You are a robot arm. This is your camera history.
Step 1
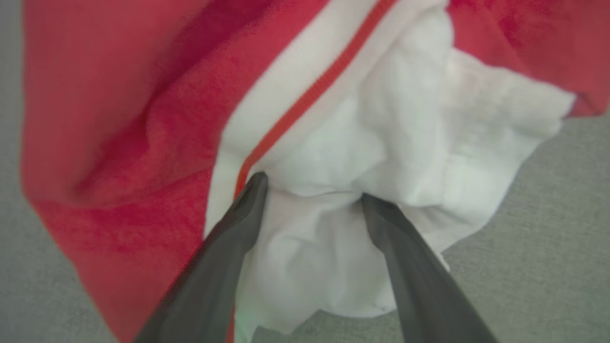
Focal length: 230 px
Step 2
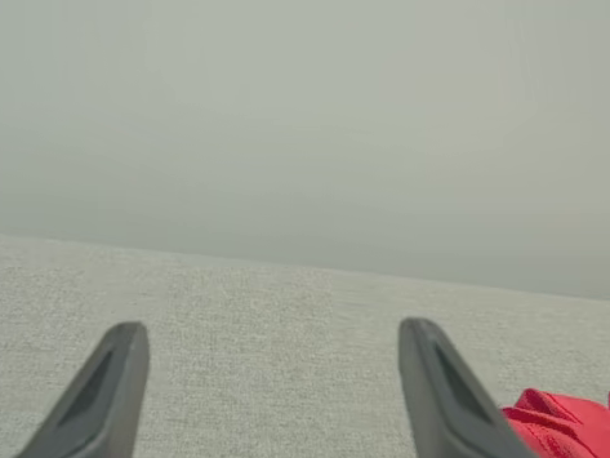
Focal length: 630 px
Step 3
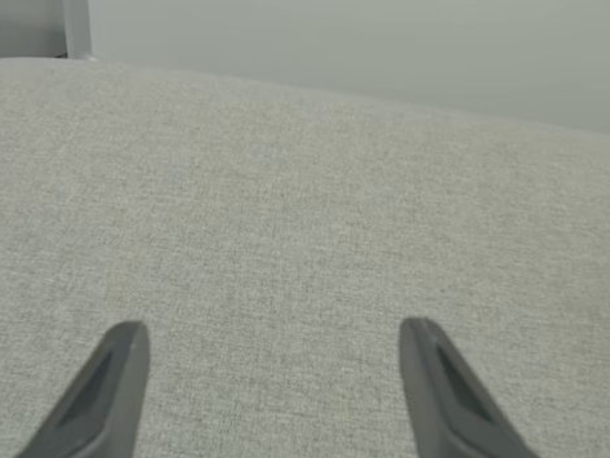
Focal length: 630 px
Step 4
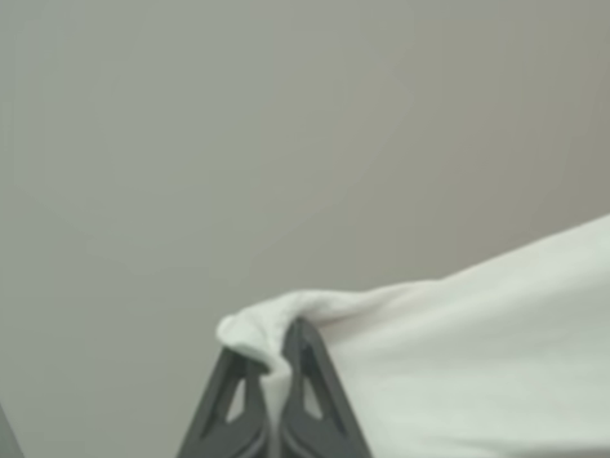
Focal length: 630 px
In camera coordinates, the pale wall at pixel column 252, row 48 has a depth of 38.9 cm.
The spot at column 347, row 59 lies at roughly 39.5 cm from the camera.
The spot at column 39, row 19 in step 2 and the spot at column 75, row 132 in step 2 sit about 10.6 cm from each other.
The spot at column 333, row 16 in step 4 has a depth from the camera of 38.9 cm.
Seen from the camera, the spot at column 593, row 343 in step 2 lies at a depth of 42.6 cm.
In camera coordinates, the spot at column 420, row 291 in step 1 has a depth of 6.1 cm.
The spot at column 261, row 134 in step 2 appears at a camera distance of 63.7 cm.
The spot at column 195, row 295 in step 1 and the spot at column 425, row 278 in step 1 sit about 6.1 cm from each other.
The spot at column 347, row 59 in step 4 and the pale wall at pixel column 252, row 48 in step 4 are 5.8 cm apart.
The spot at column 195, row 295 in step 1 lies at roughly 5.8 cm from the camera.
